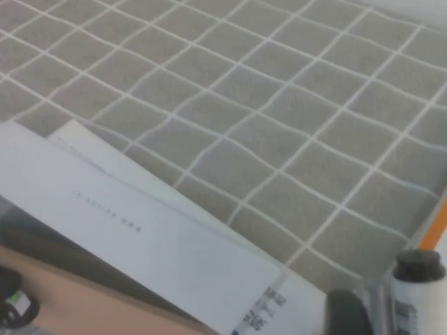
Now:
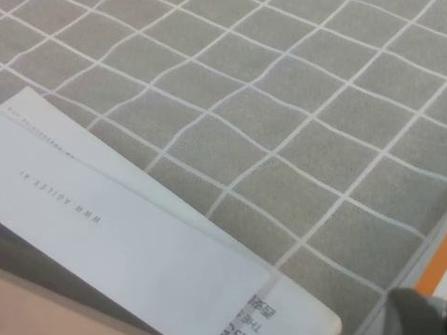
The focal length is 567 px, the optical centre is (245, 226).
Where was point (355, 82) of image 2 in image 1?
[348, 107]
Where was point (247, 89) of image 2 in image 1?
[255, 116]
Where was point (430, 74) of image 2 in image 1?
[413, 99]
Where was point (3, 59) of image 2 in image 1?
[44, 93]
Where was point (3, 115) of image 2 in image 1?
[54, 144]
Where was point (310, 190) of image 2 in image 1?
[311, 201]
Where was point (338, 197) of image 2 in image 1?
[335, 207]
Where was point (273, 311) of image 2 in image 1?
[284, 299]
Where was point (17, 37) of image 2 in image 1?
[54, 73]
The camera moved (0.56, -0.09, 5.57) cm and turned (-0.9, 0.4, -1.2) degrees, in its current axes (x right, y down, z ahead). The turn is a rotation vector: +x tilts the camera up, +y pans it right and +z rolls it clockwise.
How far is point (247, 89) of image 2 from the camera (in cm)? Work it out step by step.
Match in image 1: (255, 116)
Lens distortion: small
With the camera's turn undone = (255, 116) rotated by (0.9, -0.4, 1.2) degrees = (253, 107)
Disparity in y = 107 − 89 = 18 px
Pixels from centre = 107 − 226 = -119 px
Depth = (focal length × move down − pixels from centre × move ahead) ÷ disparity = (567 × (-0.09) − (-119) × 5.57) ÷ 18 = (-51.03 − (-662.83)) ÷ 18 = 611.8 ÷ 18 = 34.0 cm
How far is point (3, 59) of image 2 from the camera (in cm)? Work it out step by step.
Match in image 1: (44, 93)
Lens distortion: small
With the camera's turn undone = (44, 93) rotated by (0.9, -0.4, 1.2) degrees = (42, 79)
Disparity in x = 42 − 3 = 39 px
Pixels from centre = 42 − 245 = -203 px
Depth = (focal length × move right − pixels from centre × move ahead) ÷ disparity = (567 × 0.56 − (-203) × 5.57) ÷ 39 = (317.52 − (-1130.71)) ÷ 39 = 1448.23 ÷ 39 = 37.1 cm
